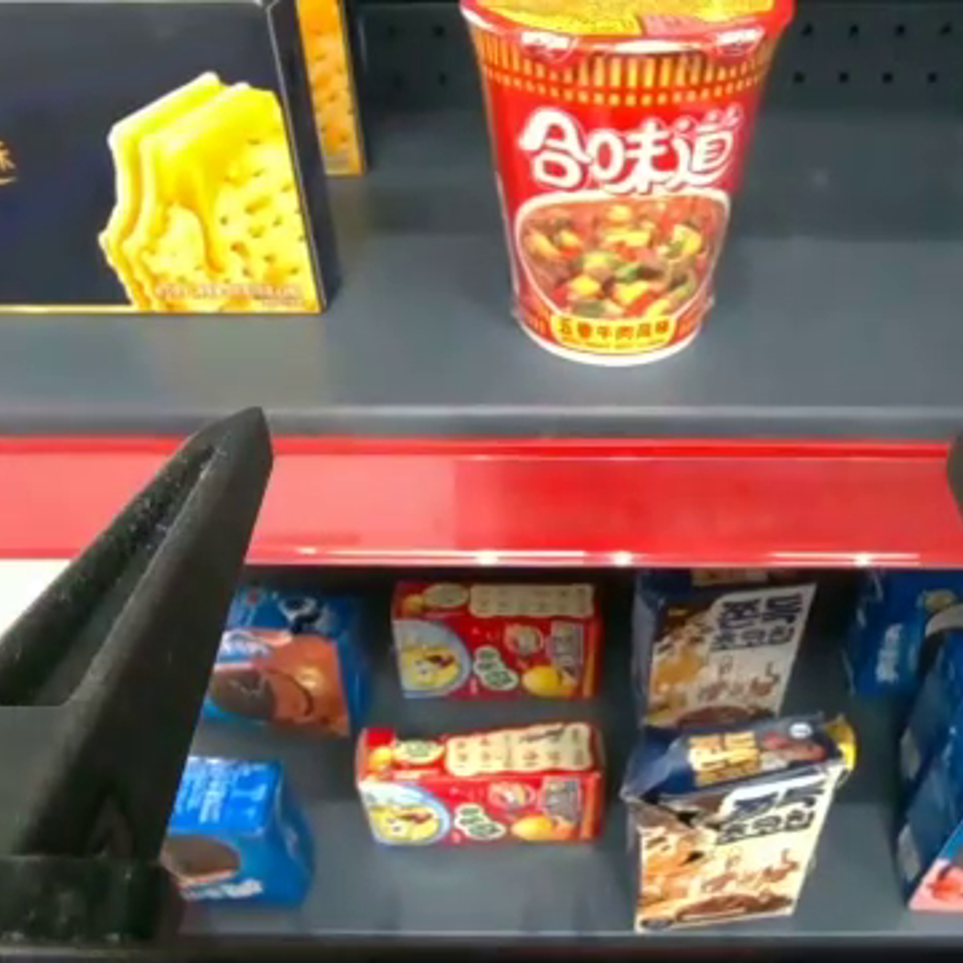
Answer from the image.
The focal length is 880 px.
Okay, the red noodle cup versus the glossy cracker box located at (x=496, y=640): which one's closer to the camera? the red noodle cup
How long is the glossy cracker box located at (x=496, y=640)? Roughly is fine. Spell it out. fifteen centimetres
